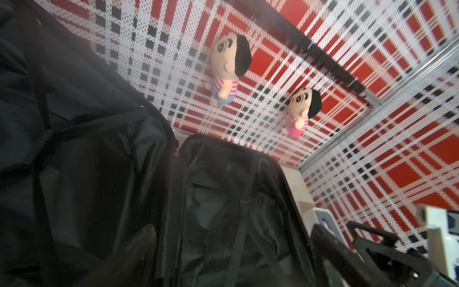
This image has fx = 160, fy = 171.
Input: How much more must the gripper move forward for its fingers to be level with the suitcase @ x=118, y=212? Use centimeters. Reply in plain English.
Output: To be level with the suitcase @ x=118, y=212, the gripper must still advance 15.3 centimetres.
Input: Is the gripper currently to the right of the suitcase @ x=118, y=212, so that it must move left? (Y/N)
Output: Y
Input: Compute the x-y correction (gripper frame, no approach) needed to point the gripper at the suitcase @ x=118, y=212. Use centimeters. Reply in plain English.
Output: To center the suitcase @ x=118, y=212 on the tool axis, the gripper moves 21.4 centimetres to the left and 16.2 centimetres down.
